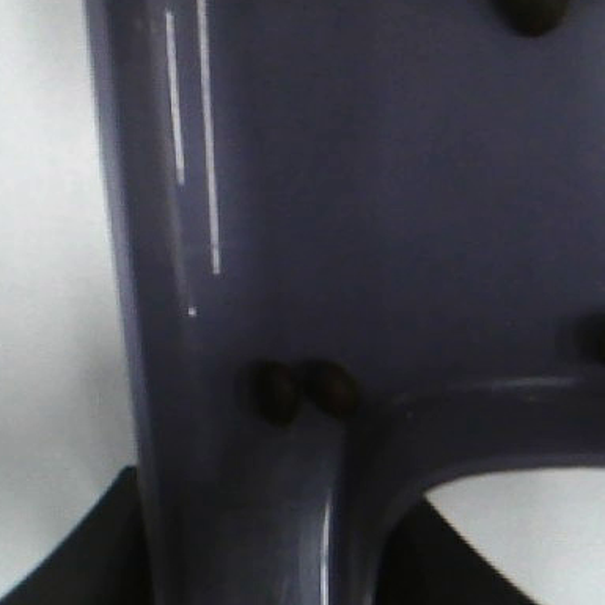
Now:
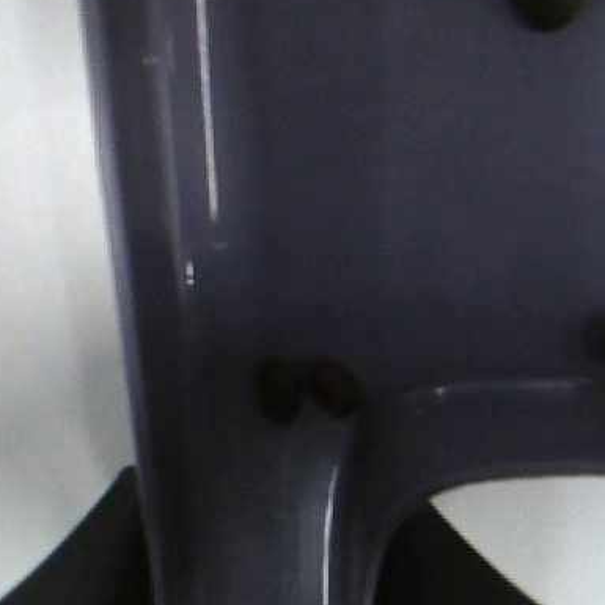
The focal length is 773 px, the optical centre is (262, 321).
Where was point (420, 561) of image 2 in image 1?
on the gripper
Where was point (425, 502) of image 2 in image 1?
on the gripper
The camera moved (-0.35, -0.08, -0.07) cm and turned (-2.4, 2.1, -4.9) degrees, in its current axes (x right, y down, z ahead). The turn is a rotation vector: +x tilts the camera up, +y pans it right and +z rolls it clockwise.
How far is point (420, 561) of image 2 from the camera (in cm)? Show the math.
Match in image 1: it moves with the camera, so can't triangulate
Estimated depth ≈ 9.0 cm
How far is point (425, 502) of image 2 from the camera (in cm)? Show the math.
Match in image 1: it moves with the camera, so can't triangulate
Estimated depth ≈ 10.6 cm
